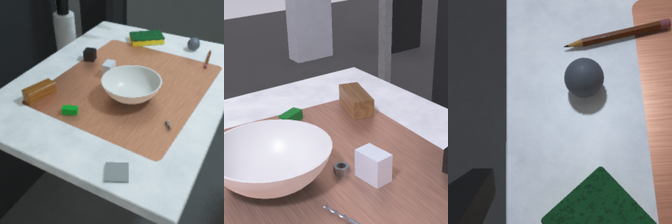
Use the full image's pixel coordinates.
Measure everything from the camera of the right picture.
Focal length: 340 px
required lateral move for the pencil:
right
the pencil vertical alignment error from the tool axis, hand camera (centimeters; use signs: + is up):
+3
the ball distance (gripper tips) (centimeters):
23
